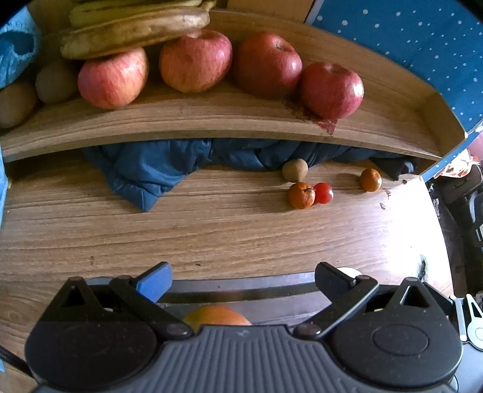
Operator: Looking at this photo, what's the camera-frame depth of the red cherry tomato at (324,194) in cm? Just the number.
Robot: 24.2
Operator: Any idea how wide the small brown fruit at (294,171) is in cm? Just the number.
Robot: 3.0
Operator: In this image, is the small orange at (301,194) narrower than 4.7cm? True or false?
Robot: True
